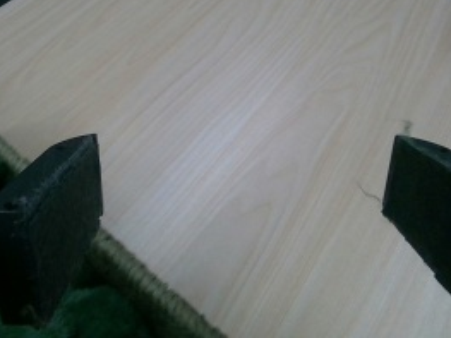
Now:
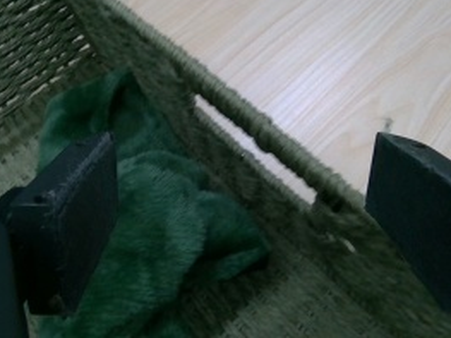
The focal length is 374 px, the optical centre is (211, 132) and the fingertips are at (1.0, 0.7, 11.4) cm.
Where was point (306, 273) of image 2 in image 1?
out of view
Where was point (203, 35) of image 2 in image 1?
[97, 104]
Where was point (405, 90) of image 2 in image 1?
[291, 148]
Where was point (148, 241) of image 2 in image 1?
out of view
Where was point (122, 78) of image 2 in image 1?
out of view
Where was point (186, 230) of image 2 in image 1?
out of view
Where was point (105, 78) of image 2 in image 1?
out of view
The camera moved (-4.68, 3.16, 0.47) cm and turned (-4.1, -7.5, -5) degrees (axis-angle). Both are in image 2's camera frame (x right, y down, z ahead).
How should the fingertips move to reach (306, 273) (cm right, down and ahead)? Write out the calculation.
Same point in image 1: out of view, so can't triangulate
Depth ≈ 22.2 cm
Right of the camera = (x - centre x) * depth / focal length = (306 - 211) * 22.2 / 374 = 5.6 cm
Down from the camera = (y - centre y) * depth / focal length = (273 - 132) * 22.2 / 374 = 8.4 cm
From the fingertips = (right, down, depth) - fingertips = (5.6, 8.4, 22.2) - (1.0, 0.7, 11.4) = (4.6, 7.7, 10.8) cm
Between the fingers? no
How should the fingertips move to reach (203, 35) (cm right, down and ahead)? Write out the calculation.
Same point in image 1: (97, 104)
Lens distortion: small
With the camera's turn undone = (97, 104) rotated by (4.1, 7.5, 5) degrees = (152, 71)
Parallax in x = 152 - 203 = -51 px
Pixels from centre = 152 - 211 = -59 px
Depth = (focal length * move right - pixels from centre * move ahead) / parallax = (374 * (-4.68) - (-59) * 0.47) / (-51) = (-1750.32 - (-27.73)) / (-51) = -1722.59 / (-51) = 33.8 cm
Right of the camera = (x - centre x) * depth / focal length = (203 - 211) * 33.8 / 374 = -0.7 cm
Down from the camera = (y - centre y) * depth / focal length = (35 - 132) * 33.8 / 374 = -8.8 cm
From the fingertips = (right, down, depth) - fingertips = (-0.7, -8.8, 33.8) - (1.0, 0.7, 11.4) = (-1.7, -9.5, 22.4) cm
Between the fingers? no
